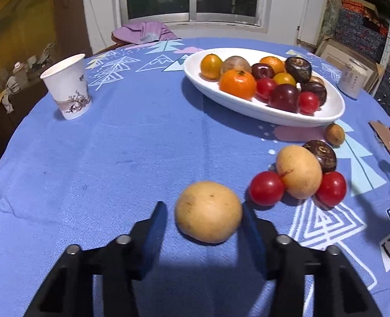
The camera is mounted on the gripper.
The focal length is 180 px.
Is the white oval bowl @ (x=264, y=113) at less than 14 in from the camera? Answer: yep
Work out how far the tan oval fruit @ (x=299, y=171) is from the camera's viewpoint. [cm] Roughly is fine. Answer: ~11 cm
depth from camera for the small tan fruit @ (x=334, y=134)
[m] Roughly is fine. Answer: ~0.17 m
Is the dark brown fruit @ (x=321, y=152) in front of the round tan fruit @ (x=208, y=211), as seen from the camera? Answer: nope
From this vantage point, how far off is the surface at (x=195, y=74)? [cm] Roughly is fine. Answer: ~24 cm
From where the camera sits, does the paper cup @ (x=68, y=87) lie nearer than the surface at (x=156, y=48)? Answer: yep
